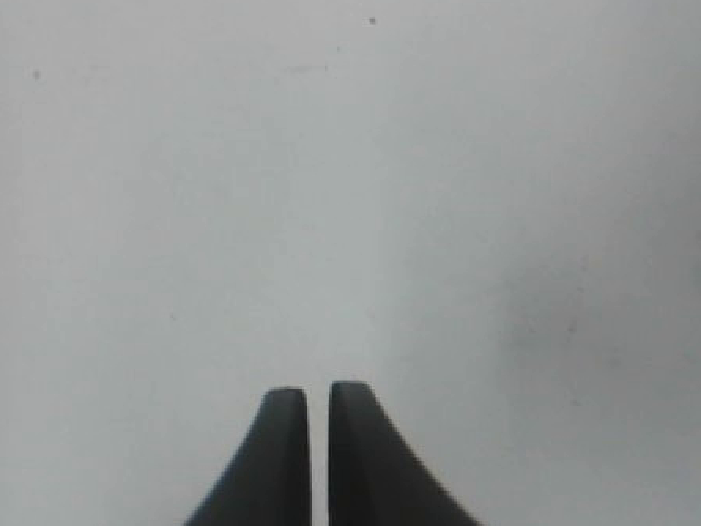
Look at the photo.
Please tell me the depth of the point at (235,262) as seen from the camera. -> Roughly 247 mm from the viewpoint.
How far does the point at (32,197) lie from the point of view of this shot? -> Estimated at 259 mm.
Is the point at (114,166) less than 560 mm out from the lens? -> yes
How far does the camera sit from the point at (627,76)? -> Somewhere near 232 mm.
